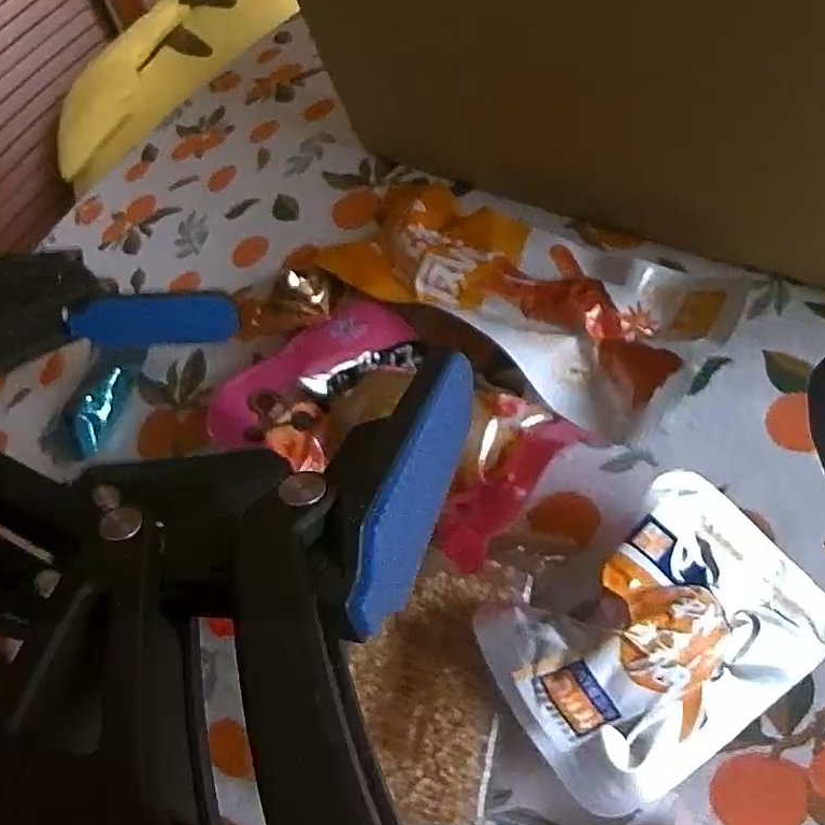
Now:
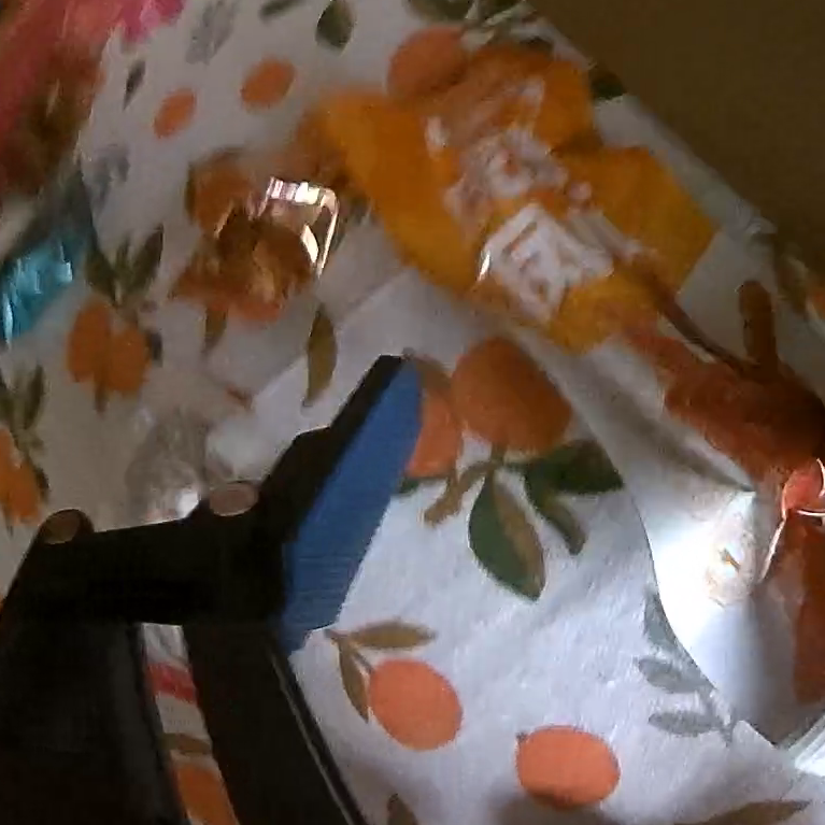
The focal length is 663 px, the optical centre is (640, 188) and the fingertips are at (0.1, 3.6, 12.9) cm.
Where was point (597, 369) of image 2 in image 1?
[485, 312]
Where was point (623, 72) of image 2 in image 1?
[470, 176]
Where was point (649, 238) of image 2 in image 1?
[497, 247]
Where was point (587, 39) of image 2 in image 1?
[443, 170]
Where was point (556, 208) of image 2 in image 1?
[442, 251]
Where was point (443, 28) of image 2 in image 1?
[359, 190]
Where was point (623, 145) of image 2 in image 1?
[473, 211]
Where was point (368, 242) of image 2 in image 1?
[349, 304]
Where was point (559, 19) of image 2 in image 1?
[424, 167]
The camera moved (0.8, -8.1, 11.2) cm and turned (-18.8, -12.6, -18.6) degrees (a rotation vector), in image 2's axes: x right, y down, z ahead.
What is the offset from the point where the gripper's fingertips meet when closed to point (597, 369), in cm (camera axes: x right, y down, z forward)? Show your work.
In image 1: (485, 312)
Lens distortion: small
Corrected for the turn = (485, 312) rotated by (18.8, 12.6, 18.6) degrees = (637, 64)
Disparity in y = 64 - 369 = -305 px
Pixels from centre = 64 - 188 = -124 px
Depth = (focal length · move down - pixels from centre · move ahead) / disparity = (663 · (-8.1) - (-124) · 11.2) / (-305) = (-5370.3 - (-1388.8)) / (-305) = -3981.5 / (-305) = 13.1 cm
Right of the camera = (x - centre x) · depth / focal length = (597 - 640) · 13.1 / 663 = -0.8 cm
Down from the camera = (y - centre y) · depth / focal length = (369 - 188) · 13.1 / 663 = 3.6 cm
From the fingertips = (right, down, depth) - fingertips = (-0.8, 3.6, 13.1) - (0.1, 3.6, 12.9) = (-0.9, 0.0, 0.2) cm
Would the fingertips close on that exact spot? yes
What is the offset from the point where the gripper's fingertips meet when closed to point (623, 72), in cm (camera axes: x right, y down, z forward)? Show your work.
In image 1: (470, 176)
Lens distortion: small
Corrected for the turn = (470, 176) rotated by (18.8, 12.6, 18.6) degrees = (661, -78)
Disparity in y = -78 - 72 = -150 px
Pixels from centre = -78 - 188 = -266 px
Depth = (focal length · move down - pixels from centre · move ahead) / disparity = (663 · (-8.1) - (-266) · 11.2) / (-150) = (-5370.3 - (-2979.2)) / (-150) = -2391.1 / (-150) = 15.9 cm
Right of the camera = (x - centre x) · depth / focal length = (623 - 640) · 15.9 / 663 = -0.4 cm
Down from the camera = (y - centre y) · depth / focal length = (72 - 188) · 15.9 / 663 = -2.8 cm
From the fingertips = (right, down, depth) - fingertips = (-0.4, -2.8, 15.9) - (0.1, 3.6, 12.9) = (-0.5, -6.4, 3.0) cm
Would the fingertips close on that exact spot? no
